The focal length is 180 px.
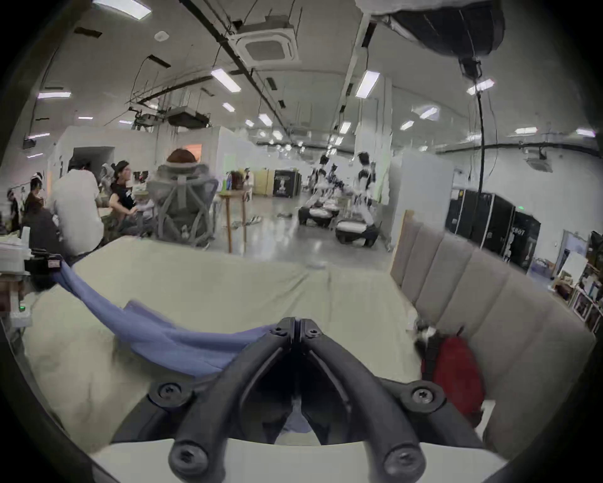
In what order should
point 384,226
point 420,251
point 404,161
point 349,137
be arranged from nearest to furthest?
point 420,251 → point 404,161 → point 384,226 → point 349,137

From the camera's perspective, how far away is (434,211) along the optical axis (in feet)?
7.956

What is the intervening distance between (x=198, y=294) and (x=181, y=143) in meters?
7.411

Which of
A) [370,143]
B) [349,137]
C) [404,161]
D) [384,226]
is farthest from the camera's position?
[349,137]

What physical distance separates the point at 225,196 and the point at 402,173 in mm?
2543

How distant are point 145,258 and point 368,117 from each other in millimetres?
6366

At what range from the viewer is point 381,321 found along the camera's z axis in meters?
0.563

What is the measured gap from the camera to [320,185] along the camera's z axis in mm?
3453

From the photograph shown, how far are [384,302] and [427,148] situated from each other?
7262mm

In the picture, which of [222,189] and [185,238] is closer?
[185,238]

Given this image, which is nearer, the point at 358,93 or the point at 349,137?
the point at 358,93

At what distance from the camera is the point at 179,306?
0.506 meters

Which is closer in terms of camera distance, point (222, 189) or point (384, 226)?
point (222, 189)

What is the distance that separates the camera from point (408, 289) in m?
0.672

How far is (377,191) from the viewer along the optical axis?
3.136 metres

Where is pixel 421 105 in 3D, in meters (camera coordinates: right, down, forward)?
(4.343, -4.936, 4.227)

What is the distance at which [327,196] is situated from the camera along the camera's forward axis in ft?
12.468

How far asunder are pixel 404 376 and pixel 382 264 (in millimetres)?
2072

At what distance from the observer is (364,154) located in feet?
8.230

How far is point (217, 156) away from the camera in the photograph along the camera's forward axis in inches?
211.45

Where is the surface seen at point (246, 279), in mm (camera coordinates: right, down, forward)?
(-243, 163, 747)

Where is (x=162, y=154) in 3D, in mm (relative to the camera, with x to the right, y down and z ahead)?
(-5503, -3425, 5098)

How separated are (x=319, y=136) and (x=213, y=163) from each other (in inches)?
167.46
